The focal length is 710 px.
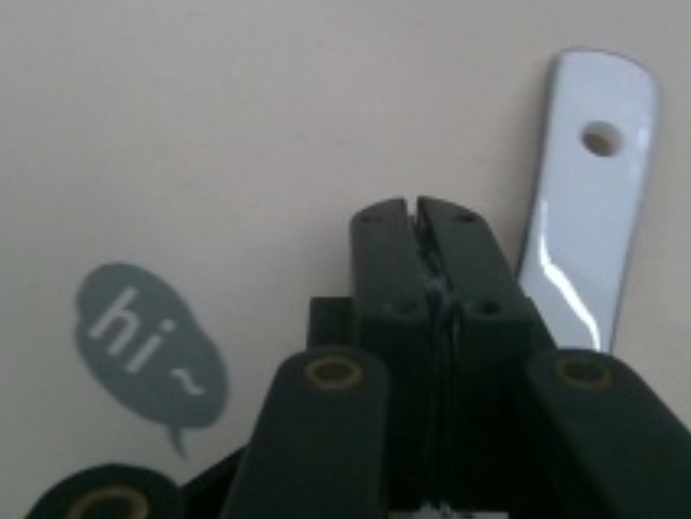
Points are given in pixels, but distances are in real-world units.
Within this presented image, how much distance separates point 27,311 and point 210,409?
0.04 m

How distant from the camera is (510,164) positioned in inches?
4.69

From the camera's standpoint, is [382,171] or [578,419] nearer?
[578,419]

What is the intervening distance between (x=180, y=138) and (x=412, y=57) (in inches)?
1.72

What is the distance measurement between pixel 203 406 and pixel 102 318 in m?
0.02

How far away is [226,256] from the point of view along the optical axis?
0.12 metres

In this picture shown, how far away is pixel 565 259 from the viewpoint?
11.4cm

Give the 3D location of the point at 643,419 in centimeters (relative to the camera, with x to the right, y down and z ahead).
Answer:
(2.6, 1.4, 6.3)

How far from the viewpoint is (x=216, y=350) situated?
0.12m

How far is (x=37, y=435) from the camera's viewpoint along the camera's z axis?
0.12 metres

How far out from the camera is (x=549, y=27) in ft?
0.41

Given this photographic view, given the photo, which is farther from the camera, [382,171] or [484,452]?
[382,171]

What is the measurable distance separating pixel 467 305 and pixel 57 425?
0.244ft

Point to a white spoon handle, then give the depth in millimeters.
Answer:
(591, 187), 117 millimeters

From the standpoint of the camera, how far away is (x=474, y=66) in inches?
4.86

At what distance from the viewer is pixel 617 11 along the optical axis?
0.406ft

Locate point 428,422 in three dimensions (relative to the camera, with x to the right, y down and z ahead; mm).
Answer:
(9, 17, 76)

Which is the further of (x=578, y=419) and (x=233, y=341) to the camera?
(x=233, y=341)
